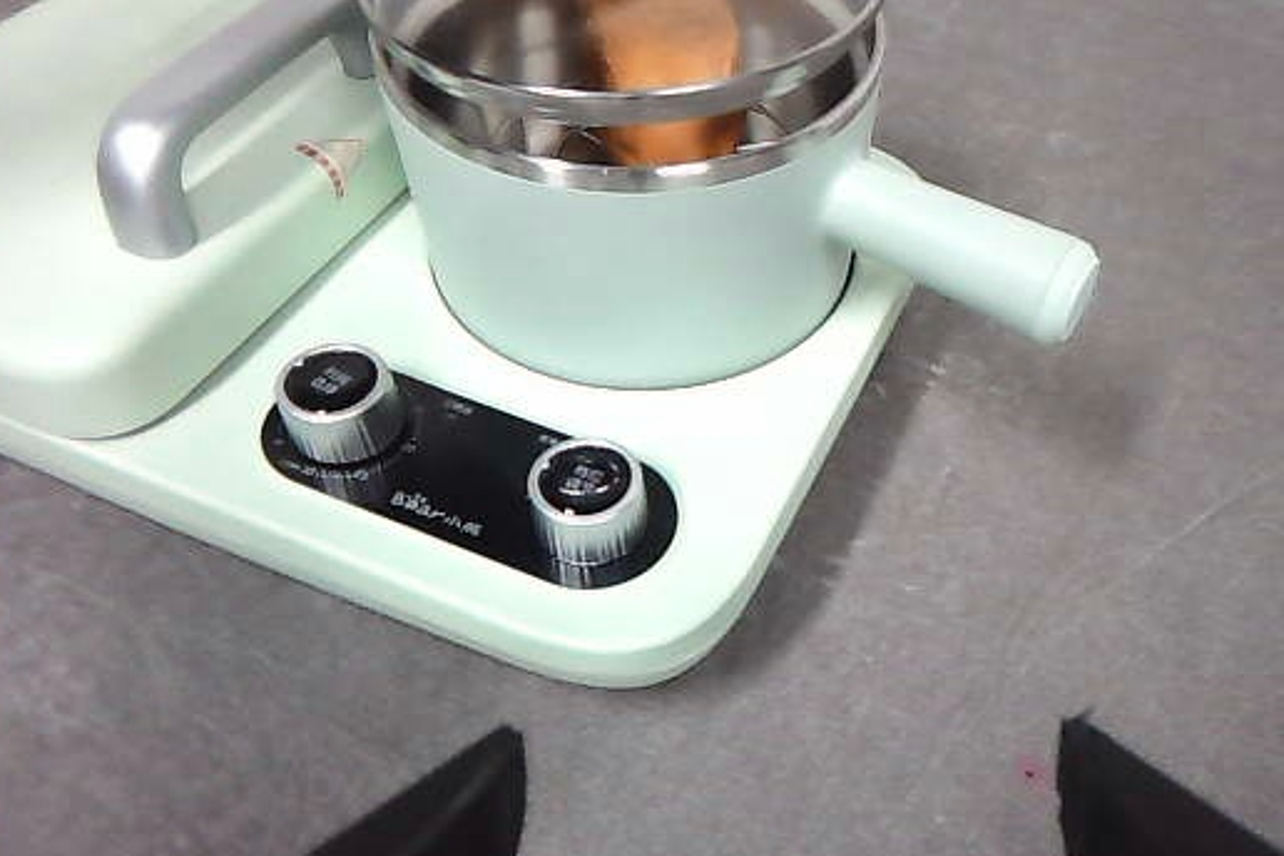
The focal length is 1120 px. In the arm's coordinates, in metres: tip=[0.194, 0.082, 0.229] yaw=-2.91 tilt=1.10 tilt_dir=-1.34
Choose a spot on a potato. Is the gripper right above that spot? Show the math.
Potato: at (658, 43)
Going straight down, the gripper lands: below the picture
Offset right in the picture: about -0.039 m
Offset up in the picture: about 0.261 m
Picture right, in the arm's axes = (cos(yaw), sin(yaw)) = (cos(-2.91), sin(-2.91)) = (-0.973, -0.230)
Picture up, in the arm's axes = (-sin(yaw), cos(yaw)) = (0.230, -0.973)
Move = offset right * picture right + offset up * picture up = -0.039 * (-0.973, -0.230) + 0.261 * (0.230, -0.973) = (0.098, -0.245) m
Goal = tip + move = (0.194, 0.082) + (0.098, -0.245) = (0.292, -0.163) m
Length of the move = sqrt(0.098^2 + (-0.245)^2) = 0.264 m
Lined up (within 0.02 m)? 0.264 >= 0.02, so no
